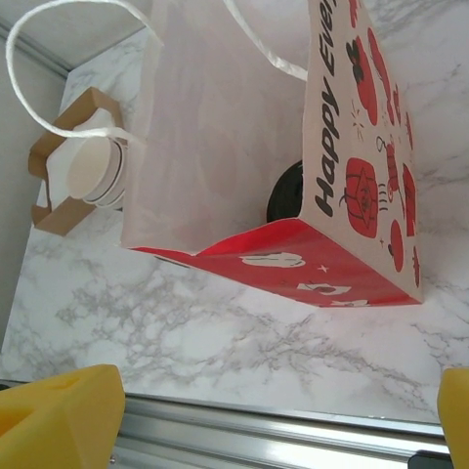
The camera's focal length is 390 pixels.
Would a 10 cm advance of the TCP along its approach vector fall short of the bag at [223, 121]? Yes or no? Yes.
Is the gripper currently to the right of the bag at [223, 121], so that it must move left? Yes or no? Yes.
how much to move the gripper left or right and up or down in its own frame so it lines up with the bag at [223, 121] Left by 4.7 cm; up by 2.8 cm.
